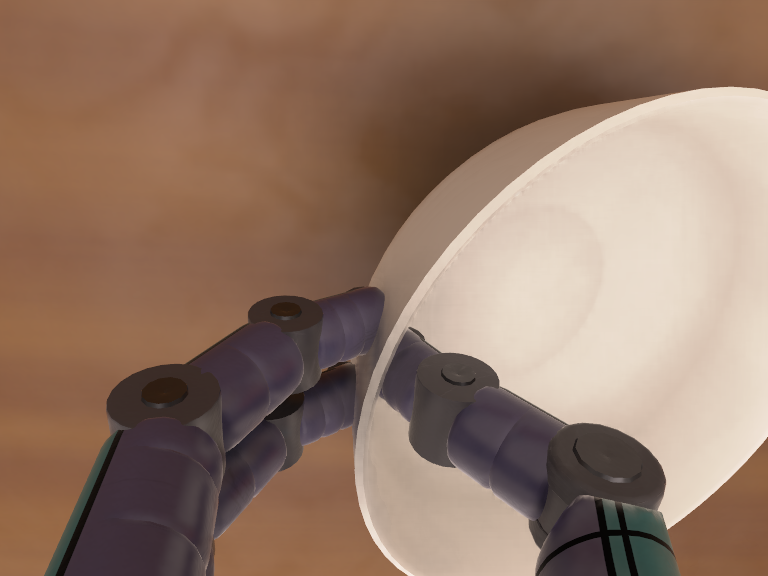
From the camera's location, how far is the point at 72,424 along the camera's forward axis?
0.570ft

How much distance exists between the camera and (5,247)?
14.6cm

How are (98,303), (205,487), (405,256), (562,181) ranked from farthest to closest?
1. (98,303)
2. (562,181)
3. (405,256)
4. (205,487)

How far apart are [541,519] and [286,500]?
0.14 m

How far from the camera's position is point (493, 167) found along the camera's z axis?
82mm

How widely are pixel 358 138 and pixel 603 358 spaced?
8.9 cm

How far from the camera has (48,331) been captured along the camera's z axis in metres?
0.16

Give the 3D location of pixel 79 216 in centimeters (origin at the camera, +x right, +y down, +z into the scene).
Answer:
(-8.0, -1.9, 14.3)

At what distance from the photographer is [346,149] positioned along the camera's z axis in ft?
0.46

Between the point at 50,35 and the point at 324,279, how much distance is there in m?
0.09

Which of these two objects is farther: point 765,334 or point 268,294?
point 268,294

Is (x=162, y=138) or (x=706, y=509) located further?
(x=706, y=509)

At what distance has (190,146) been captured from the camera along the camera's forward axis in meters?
0.14

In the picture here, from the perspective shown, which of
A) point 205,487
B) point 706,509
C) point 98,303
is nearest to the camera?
point 205,487

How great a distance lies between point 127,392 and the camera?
2.30 inches

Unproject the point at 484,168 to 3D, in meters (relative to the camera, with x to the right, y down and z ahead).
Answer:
(0.016, -0.019, 0.084)

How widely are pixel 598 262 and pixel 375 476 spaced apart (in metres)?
0.08

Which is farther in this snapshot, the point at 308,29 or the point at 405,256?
the point at 308,29

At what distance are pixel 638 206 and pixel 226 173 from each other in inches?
4.01

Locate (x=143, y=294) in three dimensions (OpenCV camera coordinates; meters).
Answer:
(-0.068, 0.002, 0.154)

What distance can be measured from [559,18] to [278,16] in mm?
65

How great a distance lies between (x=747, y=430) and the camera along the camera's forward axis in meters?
0.13

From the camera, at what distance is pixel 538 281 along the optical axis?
0.13 m
